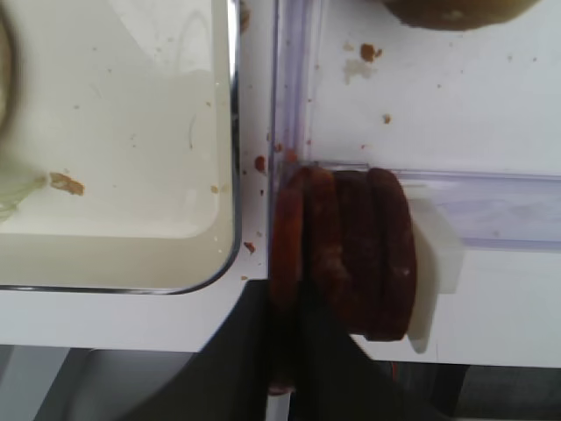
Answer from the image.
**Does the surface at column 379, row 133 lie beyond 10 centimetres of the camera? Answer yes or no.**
yes

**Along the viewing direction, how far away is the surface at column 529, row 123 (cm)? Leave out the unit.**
16

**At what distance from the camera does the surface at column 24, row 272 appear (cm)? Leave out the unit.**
17

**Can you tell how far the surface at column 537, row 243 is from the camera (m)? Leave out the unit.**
0.19

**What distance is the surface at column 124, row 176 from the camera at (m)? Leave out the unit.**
0.17

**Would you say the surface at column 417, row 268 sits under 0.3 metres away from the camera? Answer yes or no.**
yes

